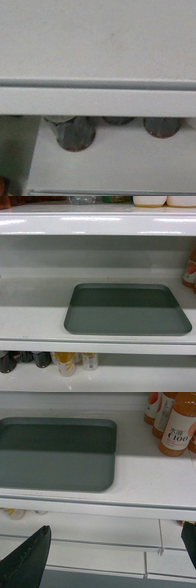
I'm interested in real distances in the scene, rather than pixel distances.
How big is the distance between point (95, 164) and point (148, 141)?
91 millimetres

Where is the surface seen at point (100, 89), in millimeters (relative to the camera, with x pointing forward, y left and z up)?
(324, -3, 7)

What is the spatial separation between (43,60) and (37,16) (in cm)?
5.5

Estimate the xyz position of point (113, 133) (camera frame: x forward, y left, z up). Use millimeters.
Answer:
(624, -25, -58)

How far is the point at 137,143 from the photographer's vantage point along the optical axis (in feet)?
1.992

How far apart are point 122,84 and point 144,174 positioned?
296mm

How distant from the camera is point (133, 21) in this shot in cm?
35.3

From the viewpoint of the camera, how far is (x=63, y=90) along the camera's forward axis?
12.81 inches

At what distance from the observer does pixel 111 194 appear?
0.581 meters

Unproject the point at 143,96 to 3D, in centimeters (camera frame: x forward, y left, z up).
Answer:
(31.3, -3.7, 0.1)

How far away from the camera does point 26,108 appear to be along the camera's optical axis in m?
0.341

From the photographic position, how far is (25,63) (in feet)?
1.136

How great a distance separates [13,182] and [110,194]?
0.697 feet

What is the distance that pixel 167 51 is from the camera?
326 millimetres

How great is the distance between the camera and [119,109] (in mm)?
326

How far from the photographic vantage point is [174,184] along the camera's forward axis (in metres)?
0.564
